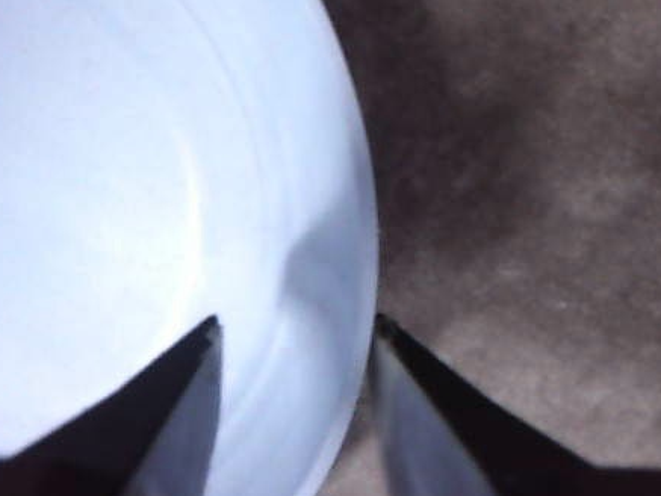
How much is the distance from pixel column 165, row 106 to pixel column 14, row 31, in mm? roughly 40 millimetres
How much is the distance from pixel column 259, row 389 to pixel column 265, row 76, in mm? roughly 66 millimetres
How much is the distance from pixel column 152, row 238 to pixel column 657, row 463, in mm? roughly 115 millimetres
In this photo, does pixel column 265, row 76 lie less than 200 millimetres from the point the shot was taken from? yes
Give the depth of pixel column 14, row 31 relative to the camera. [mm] roughly 148 millimetres
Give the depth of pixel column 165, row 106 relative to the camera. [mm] roughly 144 millimetres
